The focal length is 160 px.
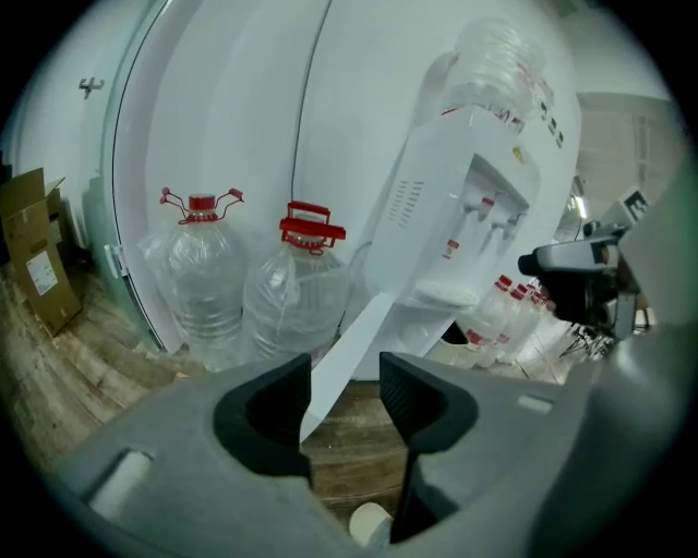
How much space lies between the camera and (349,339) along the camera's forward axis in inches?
9.79

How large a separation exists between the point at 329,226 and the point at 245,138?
0.412 m

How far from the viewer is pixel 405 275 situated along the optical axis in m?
0.342

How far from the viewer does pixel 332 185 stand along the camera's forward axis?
1.469ft

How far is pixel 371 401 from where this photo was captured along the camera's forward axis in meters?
0.496

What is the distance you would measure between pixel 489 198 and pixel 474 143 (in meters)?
0.106

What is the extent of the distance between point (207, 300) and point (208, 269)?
0.072m

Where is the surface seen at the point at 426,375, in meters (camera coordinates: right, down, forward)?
(0.034, 0.044, 0.061)

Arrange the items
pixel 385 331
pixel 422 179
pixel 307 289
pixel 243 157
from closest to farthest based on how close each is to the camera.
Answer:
pixel 307 289 → pixel 422 179 → pixel 243 157 → pixel 385 331

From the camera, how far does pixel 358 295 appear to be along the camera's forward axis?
60.4 centimetres

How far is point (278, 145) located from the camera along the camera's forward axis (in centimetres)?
36.5

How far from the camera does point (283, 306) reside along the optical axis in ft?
0.887

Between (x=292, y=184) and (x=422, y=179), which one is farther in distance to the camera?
(x=292, y=184)

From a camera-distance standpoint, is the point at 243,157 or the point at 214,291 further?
the point at 243,157

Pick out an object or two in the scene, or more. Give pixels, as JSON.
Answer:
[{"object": "white curved wall", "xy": [218, 132]}]

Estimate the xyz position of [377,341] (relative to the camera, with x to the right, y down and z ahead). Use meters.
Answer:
(0.126, 0.283, 0.670)

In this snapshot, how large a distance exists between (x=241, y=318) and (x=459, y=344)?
0.753 m

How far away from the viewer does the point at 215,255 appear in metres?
0.304
